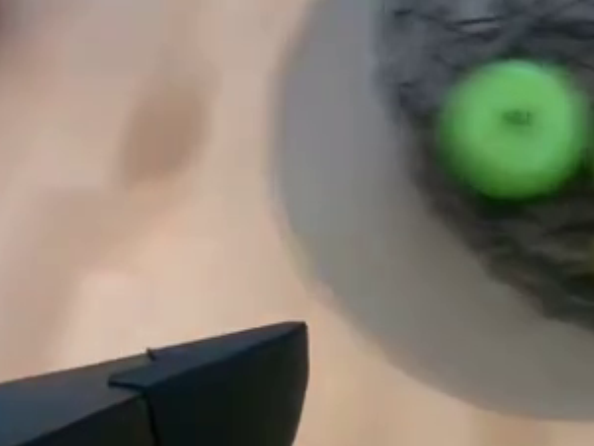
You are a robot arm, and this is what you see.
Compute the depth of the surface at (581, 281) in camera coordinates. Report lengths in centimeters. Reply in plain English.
Roughly 36.5 centimeters.
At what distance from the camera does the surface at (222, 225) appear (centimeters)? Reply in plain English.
Around 40.7 centimeters.
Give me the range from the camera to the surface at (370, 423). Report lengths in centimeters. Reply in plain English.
Looks like 35.6 centimeters.
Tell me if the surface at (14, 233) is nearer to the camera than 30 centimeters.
Nope.
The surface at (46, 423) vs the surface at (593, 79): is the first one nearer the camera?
Yep.
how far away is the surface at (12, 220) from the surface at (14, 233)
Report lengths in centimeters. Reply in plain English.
About 0.9 centimeters, straight-line.
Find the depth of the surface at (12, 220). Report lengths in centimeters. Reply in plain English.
The depth is 41.8 centimeters.
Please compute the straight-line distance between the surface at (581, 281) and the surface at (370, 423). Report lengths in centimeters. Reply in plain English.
15.3 centimeters or so.
